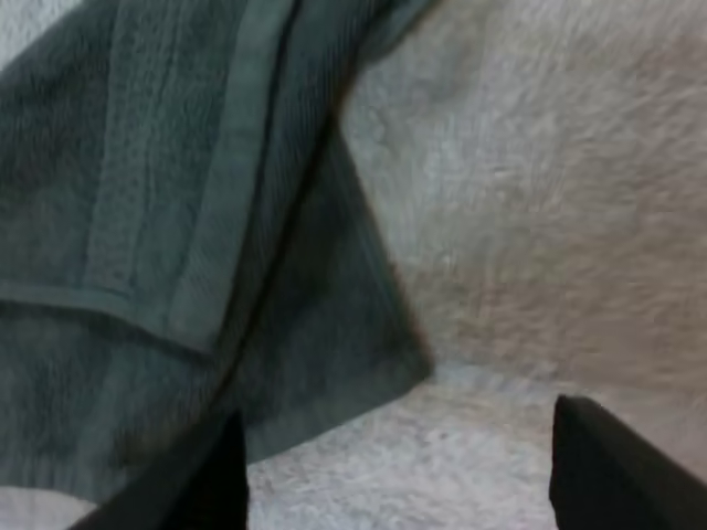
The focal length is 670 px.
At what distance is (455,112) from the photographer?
27.0 cm

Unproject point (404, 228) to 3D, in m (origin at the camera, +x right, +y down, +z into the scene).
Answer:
(0.018, -0.019, 0.274)

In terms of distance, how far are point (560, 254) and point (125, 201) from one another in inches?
7.21

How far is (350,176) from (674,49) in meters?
0.13

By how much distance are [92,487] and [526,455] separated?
7.30 inches

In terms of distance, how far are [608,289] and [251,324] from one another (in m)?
0.14

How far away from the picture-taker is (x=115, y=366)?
0.965 ft

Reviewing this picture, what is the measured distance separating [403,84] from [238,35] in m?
0.07

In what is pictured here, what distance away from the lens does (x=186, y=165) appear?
287mm

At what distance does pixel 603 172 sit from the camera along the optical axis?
26.4cm

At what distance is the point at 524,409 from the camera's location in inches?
10.56

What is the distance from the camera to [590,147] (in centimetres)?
26.5

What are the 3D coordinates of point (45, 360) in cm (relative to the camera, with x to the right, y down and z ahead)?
(-13.9, 3.7, 29.8)

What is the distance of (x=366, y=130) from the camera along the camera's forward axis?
275mm

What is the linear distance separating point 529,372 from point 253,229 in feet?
0.41

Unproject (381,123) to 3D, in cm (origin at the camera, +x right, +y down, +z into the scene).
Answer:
(0.8, -6.2, 27.4)

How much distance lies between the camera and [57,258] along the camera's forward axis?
29.6cm

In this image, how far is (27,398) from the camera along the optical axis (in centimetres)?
29.9
